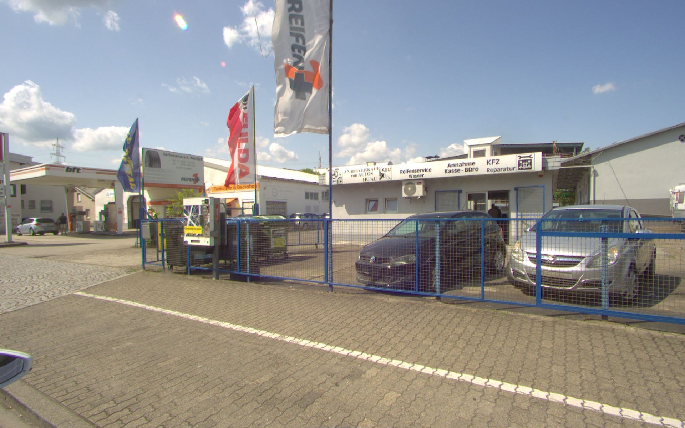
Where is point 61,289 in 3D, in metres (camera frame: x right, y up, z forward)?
(-5.72, -1.35, 7.11)

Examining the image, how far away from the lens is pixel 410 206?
1531 cm

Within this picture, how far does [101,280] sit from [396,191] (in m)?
11.3

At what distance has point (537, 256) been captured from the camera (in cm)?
542

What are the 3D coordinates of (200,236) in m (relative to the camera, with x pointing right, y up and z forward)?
(-3.14, -0.33, 7.73)

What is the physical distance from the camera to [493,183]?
13550mm

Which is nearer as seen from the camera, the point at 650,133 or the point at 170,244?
the point at 170,244

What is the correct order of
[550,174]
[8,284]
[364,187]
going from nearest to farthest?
[8,284], [550,174], [364,187]

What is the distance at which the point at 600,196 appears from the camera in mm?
27525

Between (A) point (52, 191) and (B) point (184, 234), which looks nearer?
(B) point (184, 234)

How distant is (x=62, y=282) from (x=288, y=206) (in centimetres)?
2552

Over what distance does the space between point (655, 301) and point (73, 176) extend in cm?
3172

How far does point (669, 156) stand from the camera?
2533cm

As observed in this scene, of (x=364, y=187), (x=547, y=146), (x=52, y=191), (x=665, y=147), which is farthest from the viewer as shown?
(x=547, y=146)

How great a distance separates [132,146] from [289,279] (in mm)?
13883

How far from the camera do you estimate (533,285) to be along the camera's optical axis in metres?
5.13

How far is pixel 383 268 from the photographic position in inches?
228

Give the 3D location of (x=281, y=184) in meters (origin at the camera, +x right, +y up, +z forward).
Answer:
(-5.64, 3.23, 32.28)

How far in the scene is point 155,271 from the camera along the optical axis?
30.3 ft

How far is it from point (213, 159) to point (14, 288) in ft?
115

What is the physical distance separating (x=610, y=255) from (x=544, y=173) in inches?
375

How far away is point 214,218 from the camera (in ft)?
24.9

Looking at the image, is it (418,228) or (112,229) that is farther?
(112,229)
